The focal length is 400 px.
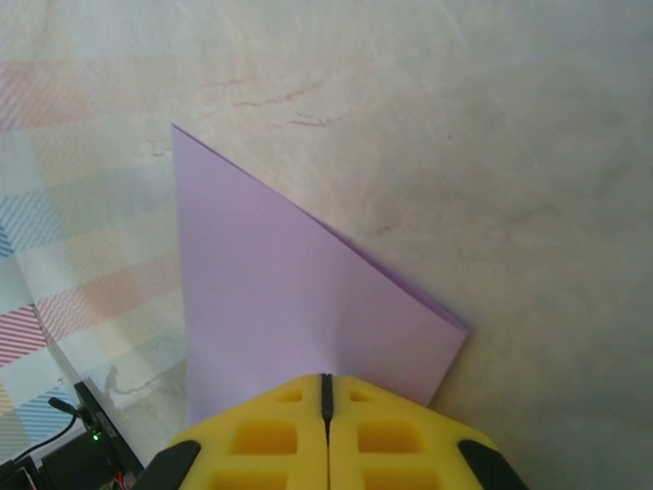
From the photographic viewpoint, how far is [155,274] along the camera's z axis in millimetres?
171

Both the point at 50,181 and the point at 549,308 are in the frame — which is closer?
the point at 549,308

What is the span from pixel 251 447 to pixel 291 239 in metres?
0.045

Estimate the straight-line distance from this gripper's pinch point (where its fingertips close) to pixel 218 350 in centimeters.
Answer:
7.0

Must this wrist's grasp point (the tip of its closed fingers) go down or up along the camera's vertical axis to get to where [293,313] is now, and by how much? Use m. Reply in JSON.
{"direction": "up", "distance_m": 0.017}

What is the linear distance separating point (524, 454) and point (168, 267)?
13.3 cm

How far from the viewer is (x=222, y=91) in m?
0.094

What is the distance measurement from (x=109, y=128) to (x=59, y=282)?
271 mm

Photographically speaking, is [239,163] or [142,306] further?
[142,306]

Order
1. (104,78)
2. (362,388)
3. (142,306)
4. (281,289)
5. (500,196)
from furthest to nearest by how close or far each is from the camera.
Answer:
(142,306) > (104,78) > (281,289) > (362,388) > (500,196)

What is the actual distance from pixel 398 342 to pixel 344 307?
0.048 ft

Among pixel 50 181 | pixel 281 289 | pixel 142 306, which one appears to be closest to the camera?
pixel 281 289

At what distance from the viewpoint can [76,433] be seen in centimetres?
44.9

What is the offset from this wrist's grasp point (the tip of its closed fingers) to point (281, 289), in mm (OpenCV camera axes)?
(-12, -24, 12)

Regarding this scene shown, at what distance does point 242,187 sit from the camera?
101 mm

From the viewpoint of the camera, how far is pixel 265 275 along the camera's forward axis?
107 millimetres

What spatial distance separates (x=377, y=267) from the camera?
3.11 inches

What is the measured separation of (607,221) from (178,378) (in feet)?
0.652

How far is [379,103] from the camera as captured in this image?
0.215ft

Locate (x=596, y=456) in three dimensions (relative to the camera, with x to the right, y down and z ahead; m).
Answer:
(0.042, 0.032, 0.061)

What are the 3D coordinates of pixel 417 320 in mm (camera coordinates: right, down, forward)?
(18, 14, 76)

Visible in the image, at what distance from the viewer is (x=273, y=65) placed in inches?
3.12

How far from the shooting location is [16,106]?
24.1 cm

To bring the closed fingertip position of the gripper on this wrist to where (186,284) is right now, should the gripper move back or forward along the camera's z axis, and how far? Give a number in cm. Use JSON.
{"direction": "forward", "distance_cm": 5.7}

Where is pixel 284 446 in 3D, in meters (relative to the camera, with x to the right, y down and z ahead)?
(-0.007, 0.036, 0.072)

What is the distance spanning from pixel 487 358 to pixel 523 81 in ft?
0.145

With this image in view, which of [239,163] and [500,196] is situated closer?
[500,196]
